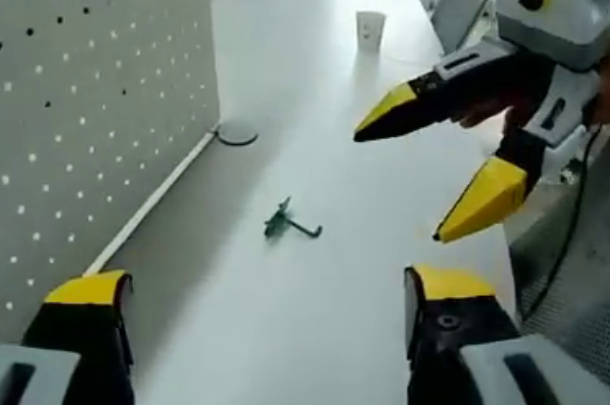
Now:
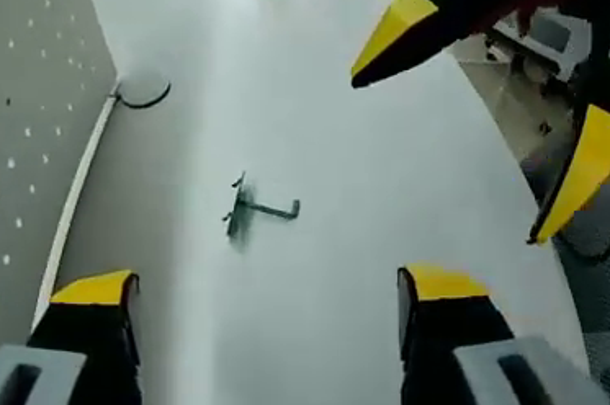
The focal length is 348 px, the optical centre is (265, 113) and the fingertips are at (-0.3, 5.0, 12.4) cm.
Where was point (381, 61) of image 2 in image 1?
[374, 126]
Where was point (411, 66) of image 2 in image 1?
[398, 135]
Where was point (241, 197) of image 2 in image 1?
[282, 213]
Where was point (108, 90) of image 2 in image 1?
[210, 127]
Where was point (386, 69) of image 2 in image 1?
[379, 133]
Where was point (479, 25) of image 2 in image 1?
[458, 115]
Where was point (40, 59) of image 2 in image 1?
[157, 84]
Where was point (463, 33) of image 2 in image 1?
[439, 117]
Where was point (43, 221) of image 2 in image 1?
[116, 216]
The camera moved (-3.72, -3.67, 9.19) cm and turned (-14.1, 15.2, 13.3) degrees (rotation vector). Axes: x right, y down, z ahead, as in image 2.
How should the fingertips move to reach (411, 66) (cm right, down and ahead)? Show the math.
Same point in image 1: (398, 135)
Lens distortion: small
Without the rotation = (398, 135) rotated by (14.1, -15.2, -13.3) degrees = (294, 30)
Parallax in x = 294 − 411 = -117 px
Pixels from centre = 294 − 265 = 29 px
Depth = (focal length × move right − pixels from centre × move ahead) ÷ parallax = (348 × (-3.72) − 29 × 9.19) ÷ (-117) = (-1294.56 − 266.51) ÷ (-117) = -1561.07 ÷ (-117) = 13.3 cm
Right of the camera ≈ 6.0 cm
Down from the camera ≈ -1.9 cm
From the fingertips = (right, down, depth) − fingertips = (6.0, -1.9, 13.3) − (-0.3, 5.0, 12.4) = (6.3, -6.9, 0.9) cm
Between the fingers? no
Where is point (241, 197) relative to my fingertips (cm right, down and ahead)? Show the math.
Same point in image 1: (282, 213)
Lens distortion: small
Without the rotation = (282, 213) rotated by (14.1, -15.2, -13.3) degrees = (202, 130)
Parallax in y = 130 − 197 = -67 px
Pixels from centre = 130 − 113 = 17 px
Depth = (focal length × move down − pixels from centre × move ahead) ÷ parallax = (348 × (-3.67) − 17 × 9.19) ÷ (-67) = (-1277.16 − 156.23) ÷ (-67) = -1433.39 ÷ (-67) = 21.4 cm
Right of the camera ≈ -1.6 cm
Down from the camera ≈ 5.3 cm
From the fingertips = (right, down, depth) − fingertips = (-1.6, 5.3, 21.4) − (-0.3, 5.0, 12.4) = (-1.3, 0.3, 9.0) cm
Between the fingers? no
